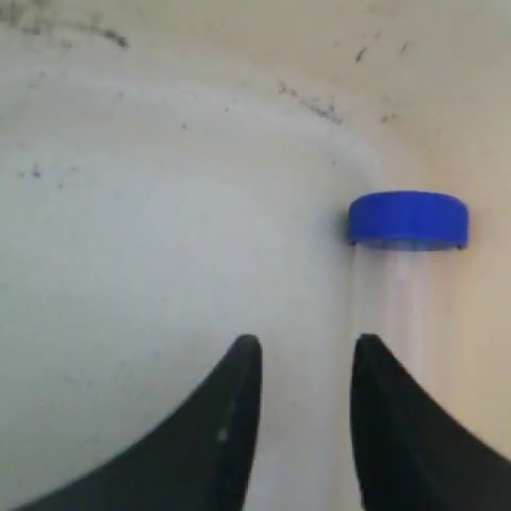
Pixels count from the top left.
Determine the lateral and vertical displacement of the end effector required to align it with the blue cap in the end effector's frame. In m, please.
=> 0.022 m right; 0.025 m up
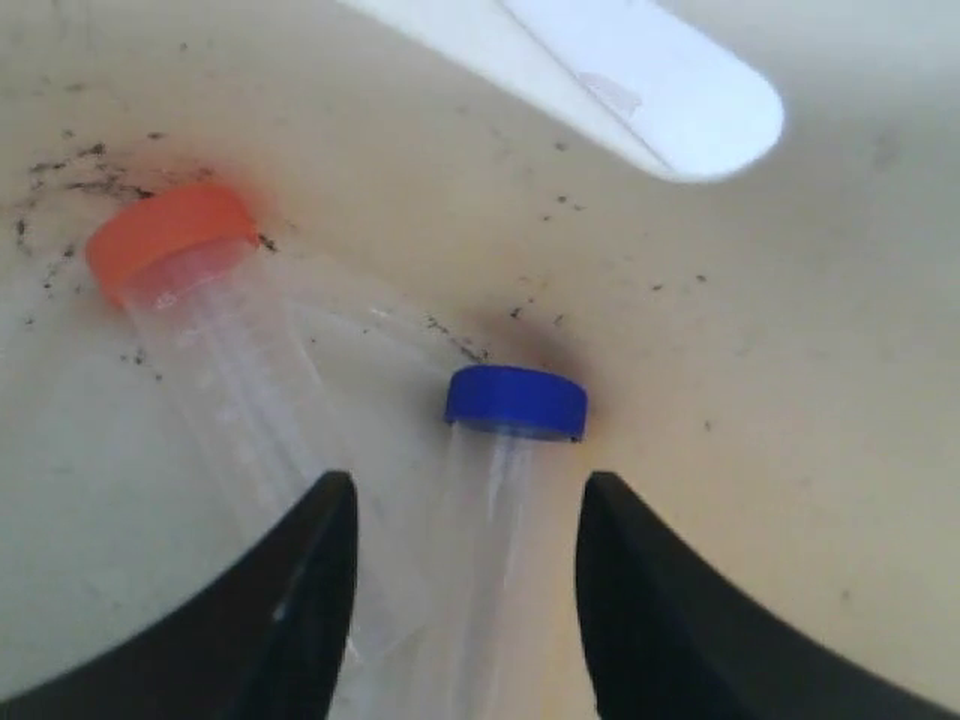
Determine the lateral and vertical displacement of the end effector required to align it with the orange cap in the end effector's frame. In m, please.
=> 0.074 m left; 0.030 m up
